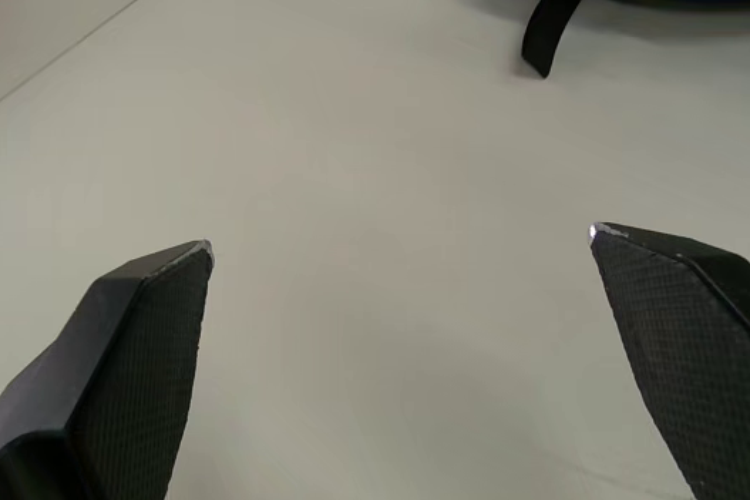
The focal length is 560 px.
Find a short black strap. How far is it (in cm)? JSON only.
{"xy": [558, 3], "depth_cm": 23.8}
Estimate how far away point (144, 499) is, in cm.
6.8
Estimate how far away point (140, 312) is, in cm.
6.9
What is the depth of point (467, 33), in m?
0.24
